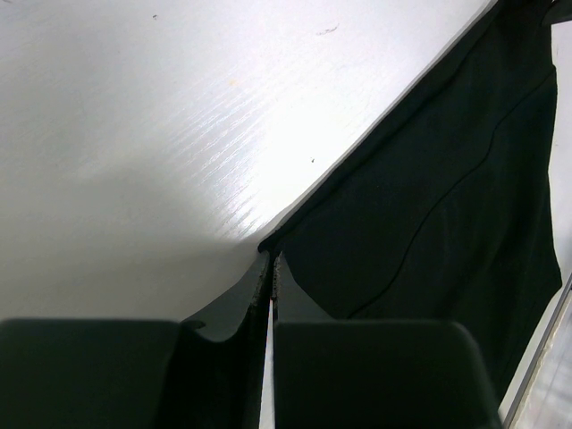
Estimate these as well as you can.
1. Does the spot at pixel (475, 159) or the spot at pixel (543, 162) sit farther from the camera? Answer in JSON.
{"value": "spot at pixel (543, 162)"}
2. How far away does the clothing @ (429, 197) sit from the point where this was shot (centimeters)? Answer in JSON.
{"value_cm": 21.2}
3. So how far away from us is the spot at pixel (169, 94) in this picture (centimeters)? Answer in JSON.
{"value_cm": 11.7}
